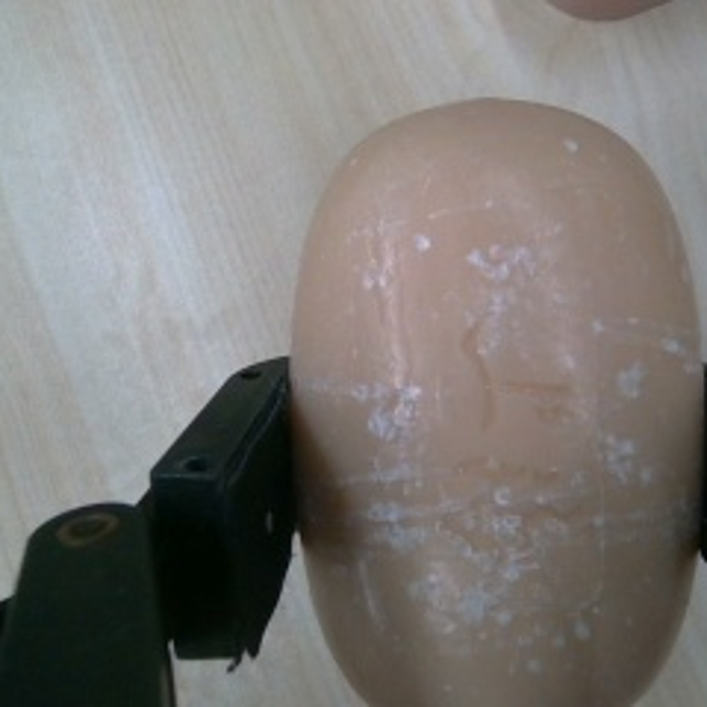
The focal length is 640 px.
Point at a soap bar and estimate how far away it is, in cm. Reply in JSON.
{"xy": [499, 384], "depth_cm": 7.0}
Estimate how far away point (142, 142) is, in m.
0.156
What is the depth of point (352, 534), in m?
0.076
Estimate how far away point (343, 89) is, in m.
0.156
